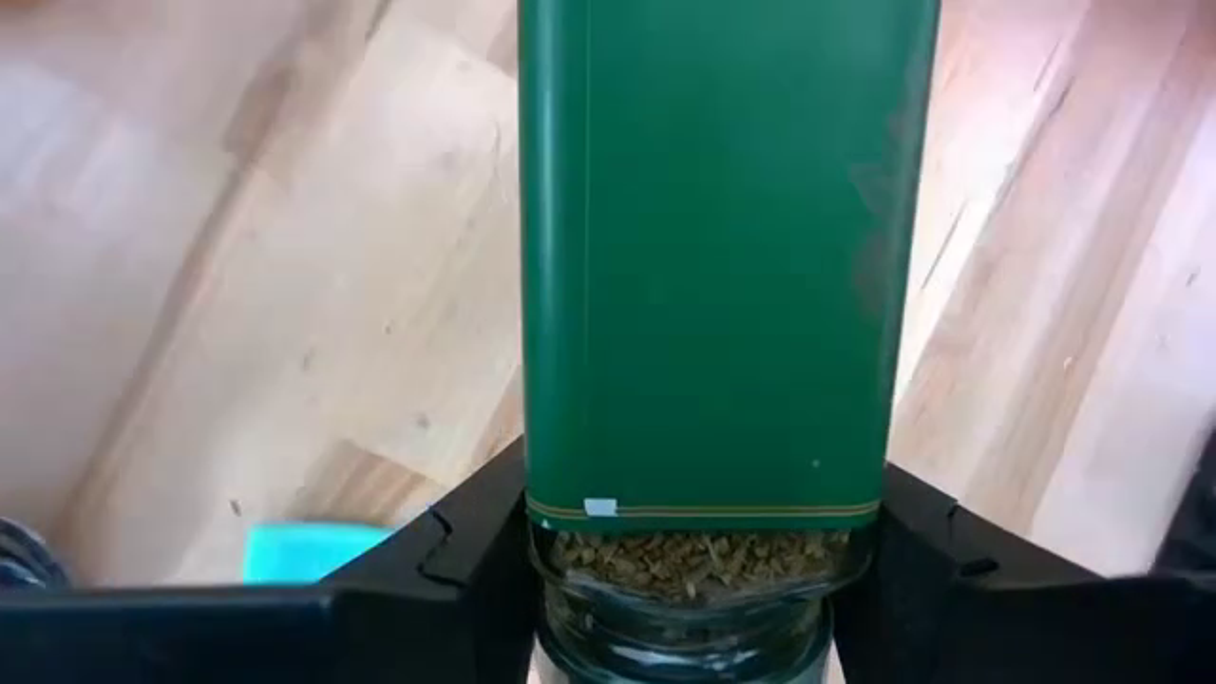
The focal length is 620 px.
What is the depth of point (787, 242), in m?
0.061
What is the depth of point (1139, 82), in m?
0.245
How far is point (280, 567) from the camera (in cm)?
18.3
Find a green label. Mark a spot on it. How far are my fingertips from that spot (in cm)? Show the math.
Where the fingertips would meet: pixel (670, 455), depth ~ 11.0 cm
Green label: pixel (703, 285), depth ~ 6.2 cm
Ahead = object depth - fingertip depth = 6.2 - 11.0 = -4.8 cm
Right of the fingertips ~ -0.1 cm
Down from the fingertips ~ -2.5 cm
Straight-line distance = sqrt(ahead**2 + right**2 + down**2) = sqrt((-4.8)**2 + (-0.1)**2 + (-2.5)**2) = 5.4 cm
